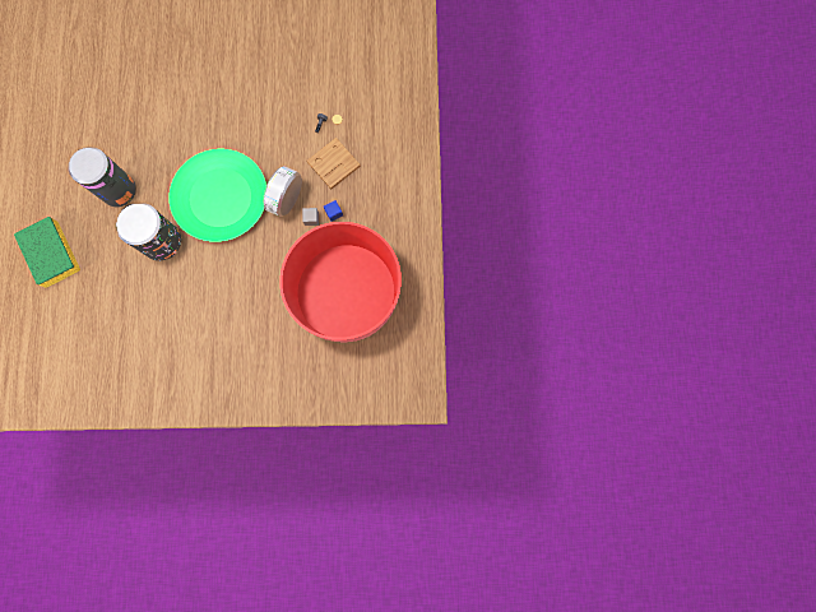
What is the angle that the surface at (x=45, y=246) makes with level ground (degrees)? 0
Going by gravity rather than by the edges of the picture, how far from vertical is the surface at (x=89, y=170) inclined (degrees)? 90
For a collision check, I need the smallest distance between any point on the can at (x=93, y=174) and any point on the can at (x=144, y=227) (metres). 0.060
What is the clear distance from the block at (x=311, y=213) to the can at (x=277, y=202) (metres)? 0.023
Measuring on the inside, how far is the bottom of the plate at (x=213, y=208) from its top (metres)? 0.016
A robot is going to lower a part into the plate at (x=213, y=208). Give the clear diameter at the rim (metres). 0.175
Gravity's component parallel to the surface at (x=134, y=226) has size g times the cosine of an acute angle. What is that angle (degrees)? 90
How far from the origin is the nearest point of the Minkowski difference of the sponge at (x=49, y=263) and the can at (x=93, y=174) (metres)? 0.089
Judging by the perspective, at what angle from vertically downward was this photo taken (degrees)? 11
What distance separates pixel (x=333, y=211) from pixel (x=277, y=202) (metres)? 0.103
